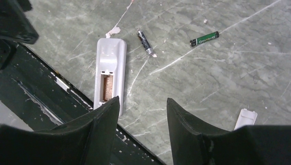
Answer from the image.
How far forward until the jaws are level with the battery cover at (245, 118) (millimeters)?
22
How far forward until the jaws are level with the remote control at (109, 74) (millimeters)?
82
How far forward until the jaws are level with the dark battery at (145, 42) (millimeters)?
120
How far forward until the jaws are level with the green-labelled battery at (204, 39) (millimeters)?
112
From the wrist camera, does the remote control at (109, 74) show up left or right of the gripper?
left
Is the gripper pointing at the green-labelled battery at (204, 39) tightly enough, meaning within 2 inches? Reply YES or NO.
NO.
